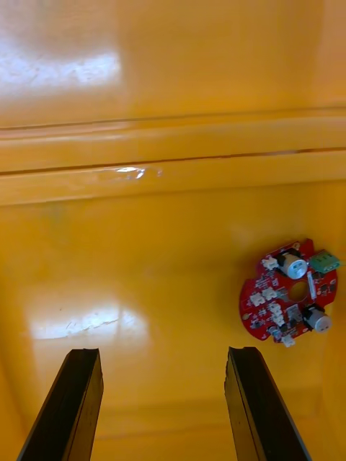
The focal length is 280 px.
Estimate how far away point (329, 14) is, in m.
0.174
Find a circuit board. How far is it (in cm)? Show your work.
Pixel: (257, 301)
Opposite edges: (251, 334), (309, 264)
Span in the image = √((309 - 251)² + (334 - 264)²) = 91 px
Physical span ≈ 7.4 cm
Distance = focal length × physical span / span in the image = 280 × 7.4 / 91 = 22.8 cm
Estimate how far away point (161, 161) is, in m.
0.135
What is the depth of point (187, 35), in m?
0.174
